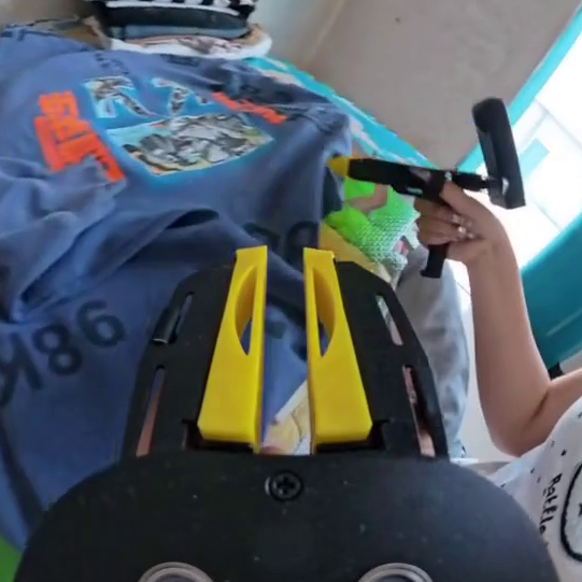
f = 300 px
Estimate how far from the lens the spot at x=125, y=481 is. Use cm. It's 5.0 cm away.
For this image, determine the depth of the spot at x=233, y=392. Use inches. That's 2.9 in.
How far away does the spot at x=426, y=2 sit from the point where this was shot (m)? It's about 1.021 m away.
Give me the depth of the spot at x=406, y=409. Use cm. 6.8 cm, roughly.
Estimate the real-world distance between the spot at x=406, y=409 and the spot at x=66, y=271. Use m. Best guess: 0.226 m.
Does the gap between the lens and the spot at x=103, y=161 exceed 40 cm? No.
